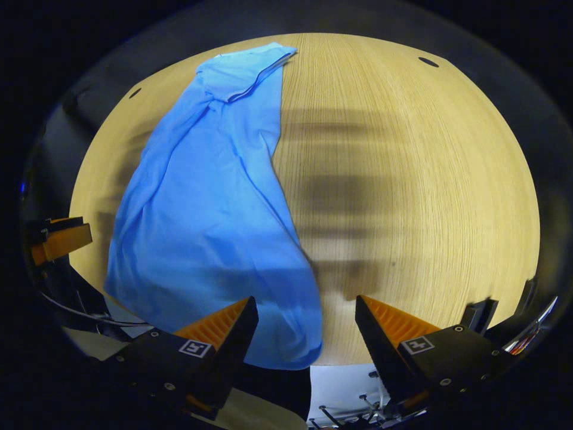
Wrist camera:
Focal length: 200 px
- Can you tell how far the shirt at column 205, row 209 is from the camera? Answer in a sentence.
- It's about 17.7 cm away.
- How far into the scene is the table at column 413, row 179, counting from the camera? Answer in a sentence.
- The table at column 413, row 179 sits about 15.8 cm away.
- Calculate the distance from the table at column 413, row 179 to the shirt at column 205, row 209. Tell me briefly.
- roughly 21.1 cm
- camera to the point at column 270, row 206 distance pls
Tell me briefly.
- Approximately 16.8 cm.
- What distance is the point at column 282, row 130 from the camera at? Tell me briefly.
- Close to 19.6 cm.
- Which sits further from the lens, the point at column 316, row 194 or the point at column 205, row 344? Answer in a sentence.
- The farther one is the point at column 316, row 194.
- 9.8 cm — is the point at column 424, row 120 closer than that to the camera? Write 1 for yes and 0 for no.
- 0
